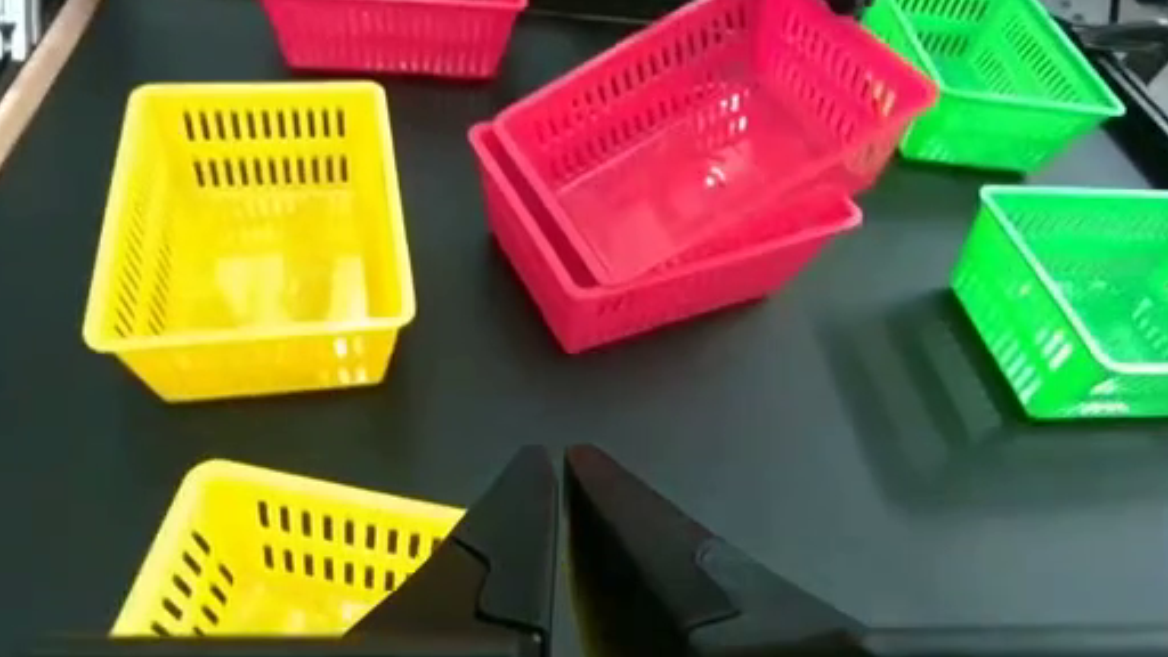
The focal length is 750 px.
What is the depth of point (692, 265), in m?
0.303
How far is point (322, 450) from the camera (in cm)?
29.4
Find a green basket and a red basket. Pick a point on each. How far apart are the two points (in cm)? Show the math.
Green basket: at (1096, 270), depth: about 39.6 cm
Red basket: at (407, 12), depth: about 41.1 cm
Difference in the image plane: about 39.9 cm
Depth difference = 41.1 - 39.6 = 1.5 cm
Distance = sqrt(difference in the image plane^2 + depth difference^2) = sqrt(39.9^2 + 1.5^2) = 39.9 cm
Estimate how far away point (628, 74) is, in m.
0.344
